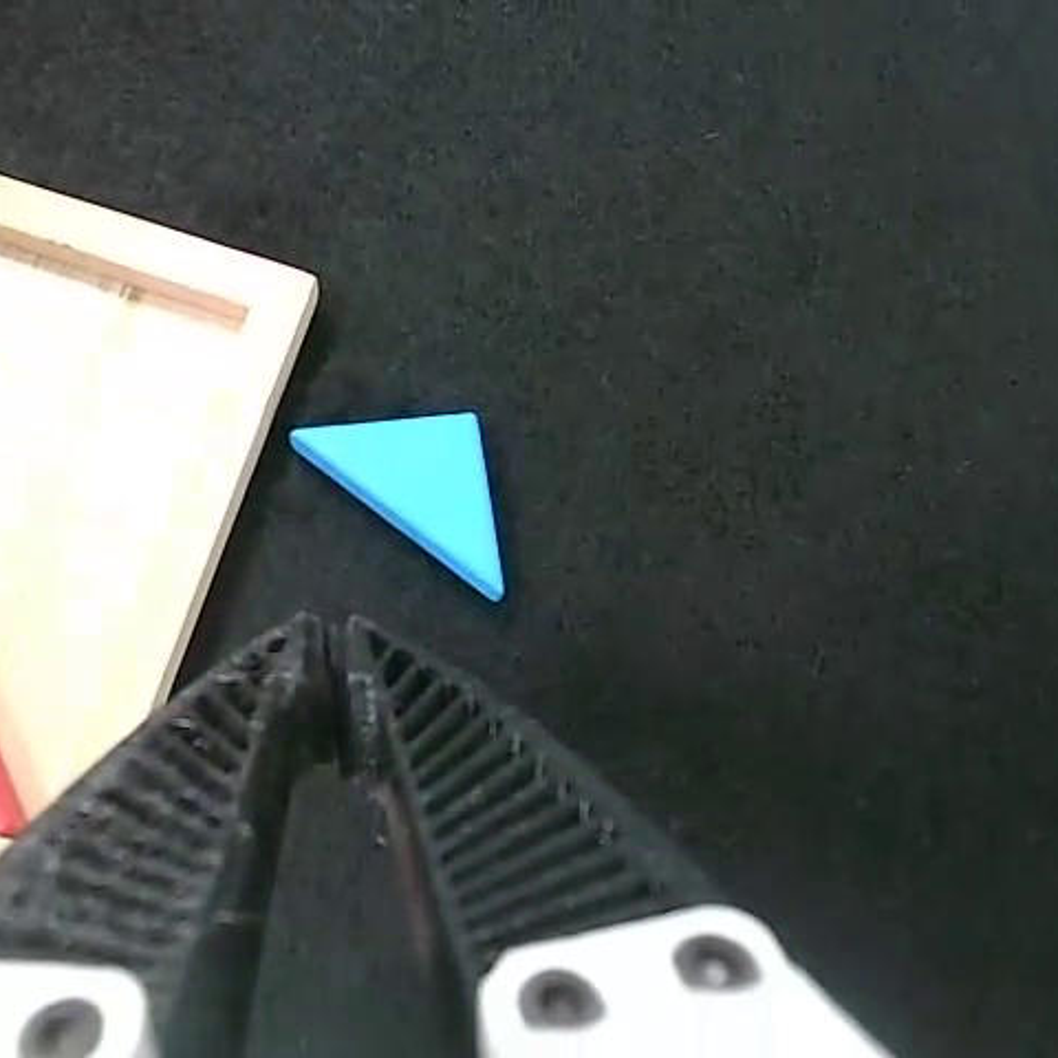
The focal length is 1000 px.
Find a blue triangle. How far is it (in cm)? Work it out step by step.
Location: (415, 492)
Edge pixels: (390, 523), (474, 413)
Span in the image = sqrt((474 - 390)^2 + (523 - 413)^2) = 138 px
Real span ≈ 2.6 cm
Depth = focal length * real span / span in the image = 1000 * 2.6 / 138 = 18.8 cm
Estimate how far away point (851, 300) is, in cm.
20.2
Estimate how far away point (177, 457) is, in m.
0.18
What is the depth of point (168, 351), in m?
0.19
